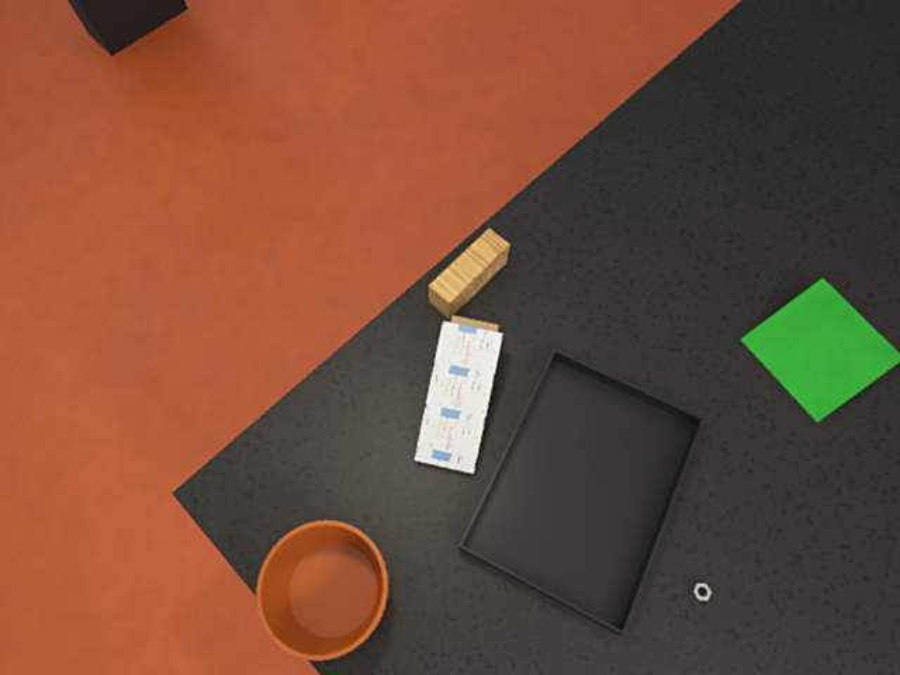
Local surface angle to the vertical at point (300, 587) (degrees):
90
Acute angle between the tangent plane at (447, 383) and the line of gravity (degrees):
66
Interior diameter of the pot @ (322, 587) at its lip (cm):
14.3
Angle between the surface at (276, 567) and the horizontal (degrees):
82
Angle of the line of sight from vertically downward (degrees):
22
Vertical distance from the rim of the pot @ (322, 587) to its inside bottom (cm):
7.9
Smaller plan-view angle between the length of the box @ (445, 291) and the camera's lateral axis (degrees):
47
